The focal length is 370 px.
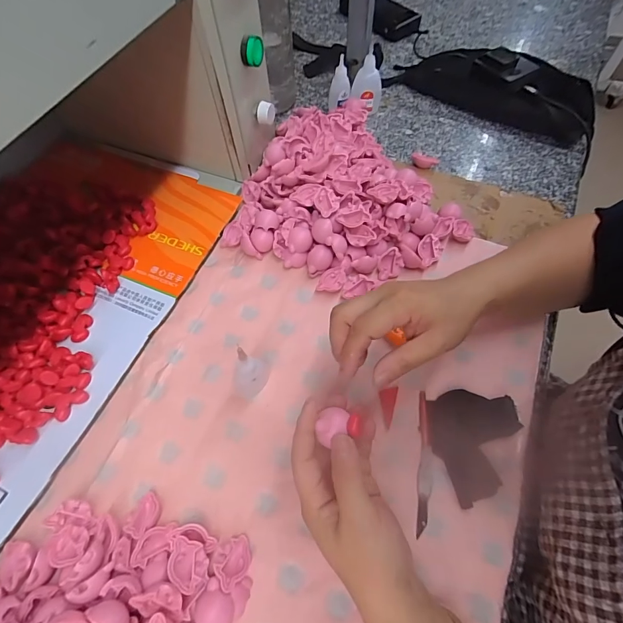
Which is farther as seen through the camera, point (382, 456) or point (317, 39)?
point (317, 39)

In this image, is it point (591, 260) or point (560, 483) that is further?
point (591, 260)

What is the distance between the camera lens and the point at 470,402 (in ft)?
1.160

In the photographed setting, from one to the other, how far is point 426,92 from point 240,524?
64.3 cm

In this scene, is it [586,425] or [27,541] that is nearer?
[586,425]

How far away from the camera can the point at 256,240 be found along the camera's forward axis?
0.432 m

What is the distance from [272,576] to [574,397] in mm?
274

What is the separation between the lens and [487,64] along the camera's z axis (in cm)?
57.1

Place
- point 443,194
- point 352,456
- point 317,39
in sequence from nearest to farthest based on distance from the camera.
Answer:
point 352,456 < point 443,194 < point 317,39

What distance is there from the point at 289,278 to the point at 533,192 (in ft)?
1.125

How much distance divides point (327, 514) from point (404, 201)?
0.341 meters

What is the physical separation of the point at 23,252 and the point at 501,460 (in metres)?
0.532

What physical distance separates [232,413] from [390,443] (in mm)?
152

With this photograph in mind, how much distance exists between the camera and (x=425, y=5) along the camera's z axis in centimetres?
71.1

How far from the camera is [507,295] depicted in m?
0.310

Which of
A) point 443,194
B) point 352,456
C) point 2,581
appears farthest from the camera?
point 443,194

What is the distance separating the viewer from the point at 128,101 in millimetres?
415

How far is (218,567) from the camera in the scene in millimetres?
284

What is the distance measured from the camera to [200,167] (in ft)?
1.655

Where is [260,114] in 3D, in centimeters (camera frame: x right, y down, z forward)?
(-6.2, -23.8, 45.3)

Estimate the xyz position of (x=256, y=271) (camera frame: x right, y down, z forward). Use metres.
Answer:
(-0.064, -0.046, 0.434)

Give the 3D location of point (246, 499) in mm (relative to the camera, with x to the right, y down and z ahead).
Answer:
(-56, 161, 321)

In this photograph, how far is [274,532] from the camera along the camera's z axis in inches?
12.20
